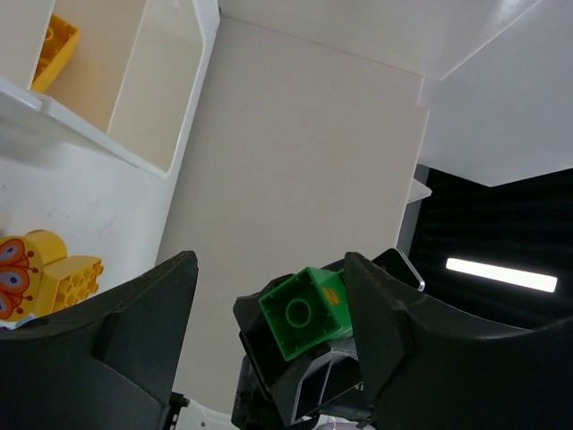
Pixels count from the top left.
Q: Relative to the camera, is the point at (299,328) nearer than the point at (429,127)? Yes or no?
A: yes
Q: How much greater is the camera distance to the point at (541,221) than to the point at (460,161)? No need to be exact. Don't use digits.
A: one hundred forty-five centimetres
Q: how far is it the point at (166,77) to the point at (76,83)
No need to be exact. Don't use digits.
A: ten centimetres
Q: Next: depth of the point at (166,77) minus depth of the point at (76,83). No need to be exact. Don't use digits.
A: nine centimetres
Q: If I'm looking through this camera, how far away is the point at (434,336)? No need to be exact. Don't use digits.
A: six centimetres
